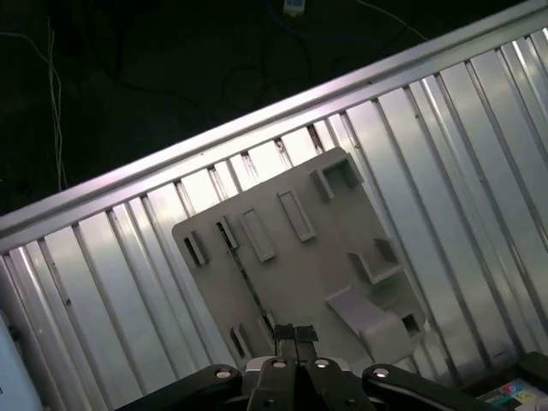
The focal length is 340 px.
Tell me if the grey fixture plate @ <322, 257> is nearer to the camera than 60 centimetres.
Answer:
yes
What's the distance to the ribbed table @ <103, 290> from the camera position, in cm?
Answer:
Maybe 36.7 centimetres.
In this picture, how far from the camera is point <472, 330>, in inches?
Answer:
About 14.8 inches from the camera.
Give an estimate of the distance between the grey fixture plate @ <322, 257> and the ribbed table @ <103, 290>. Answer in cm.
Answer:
Estimated: 24.1 centimetres.
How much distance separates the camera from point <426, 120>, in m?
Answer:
Depth: 0.382 metres.
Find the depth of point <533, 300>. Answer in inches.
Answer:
Its depth is about 15.0 inches.
